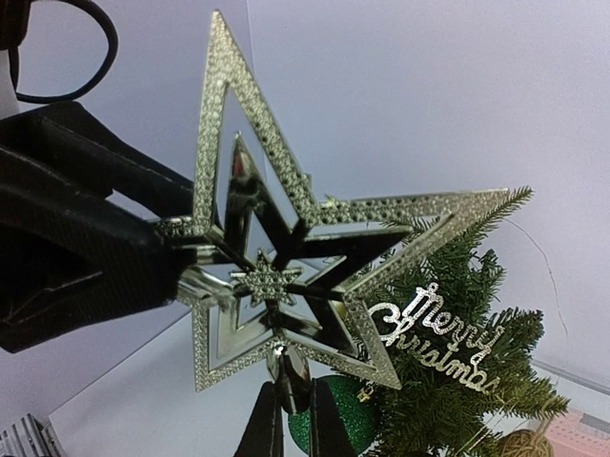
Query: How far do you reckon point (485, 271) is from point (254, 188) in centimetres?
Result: 21.7
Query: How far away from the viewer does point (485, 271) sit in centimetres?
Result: 22.2
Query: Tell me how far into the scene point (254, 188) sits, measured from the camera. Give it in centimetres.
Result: 7.4
